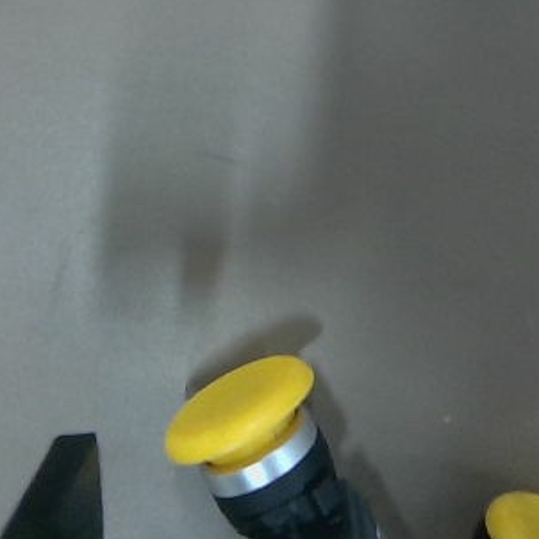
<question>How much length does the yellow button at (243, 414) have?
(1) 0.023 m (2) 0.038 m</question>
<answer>2</answer>
